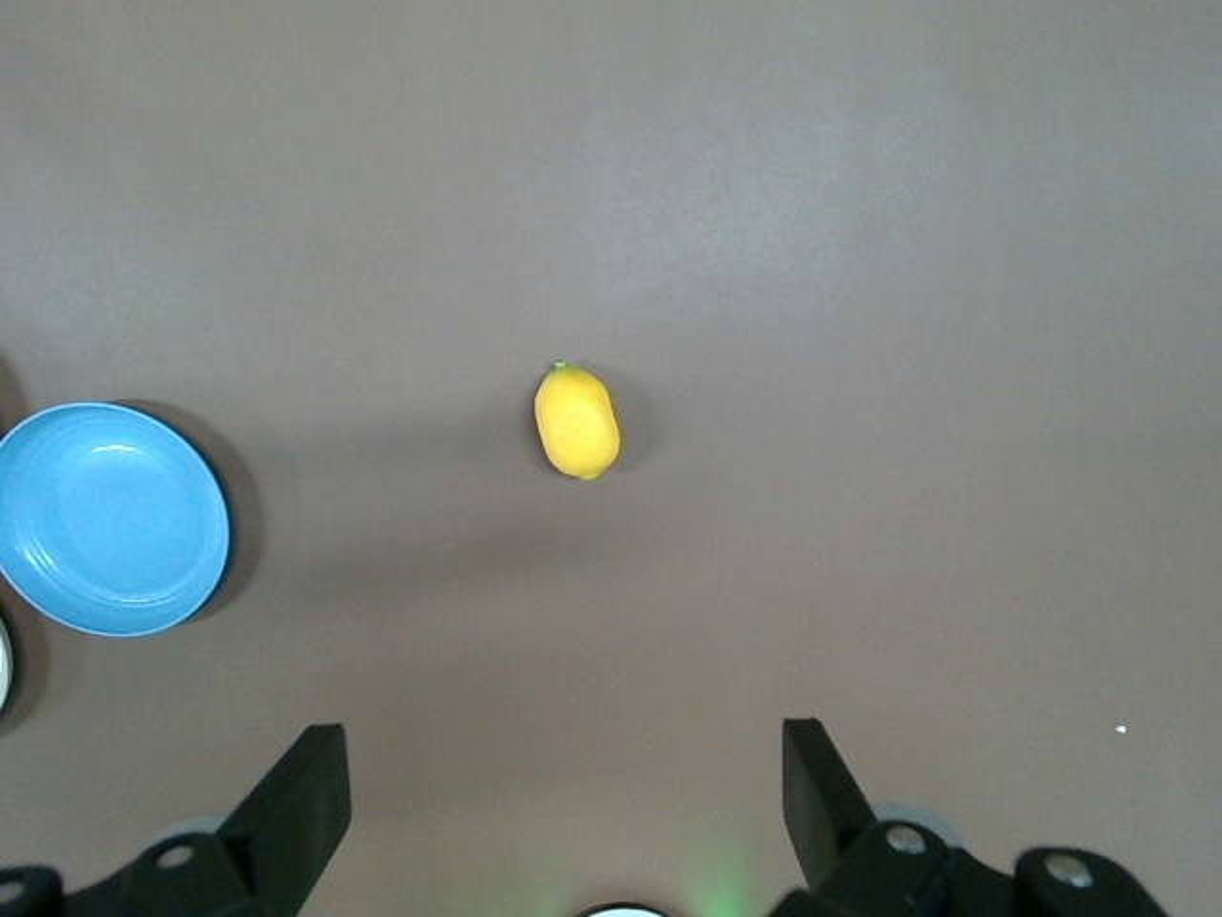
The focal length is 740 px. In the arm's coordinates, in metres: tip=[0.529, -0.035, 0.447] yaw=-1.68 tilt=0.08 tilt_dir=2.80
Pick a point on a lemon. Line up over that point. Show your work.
Lemon: pixel (579, 430)
Going straight down, the gripper lands at: (605, 437)
Gap right in the picture: about -0.019 m
Gap up in the picture: about 0.005 m
Picture right, in the arm's axes = (cos(yaw), sin(yaw)) = (cos(-1.68), sin(-1.68)) = (-0.109, -0.994)
Picture up, in the arm's axes = (-sin(yaw), cos(yaw)) = (0.994, -0.109)
Move = gap right * picture right + gap up * picture up = -0.019 * (-0.109, -0.994) + 0.005 * (0.994, -0.109) = (0.007, 0.018) m
Target = tip + move = (0.529, -0.035) + (0.007, 0.018) = (0.536, -0.017) m
Length of the move = sqrt(0.007^2 + 0.018^2) = 0.019 m
Lined up before moving (within 0.02 m)? 0.019 < 0.02, so yes
